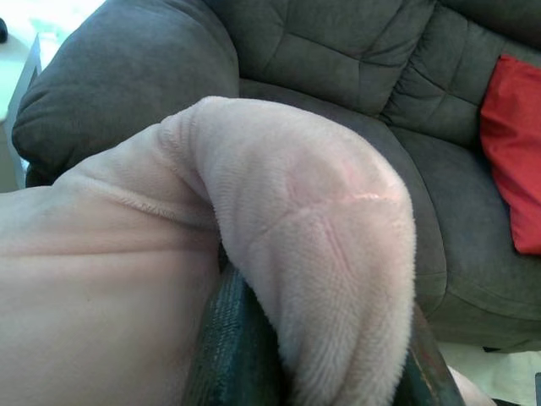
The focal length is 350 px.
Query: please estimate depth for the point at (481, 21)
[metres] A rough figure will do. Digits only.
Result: 0.91
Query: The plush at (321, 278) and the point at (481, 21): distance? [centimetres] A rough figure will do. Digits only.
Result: 113
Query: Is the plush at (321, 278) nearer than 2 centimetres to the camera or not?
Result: no
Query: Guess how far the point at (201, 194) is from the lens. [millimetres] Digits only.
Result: 95
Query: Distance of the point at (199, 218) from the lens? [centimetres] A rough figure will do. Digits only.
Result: 10
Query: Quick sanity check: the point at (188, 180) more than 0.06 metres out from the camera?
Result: yes
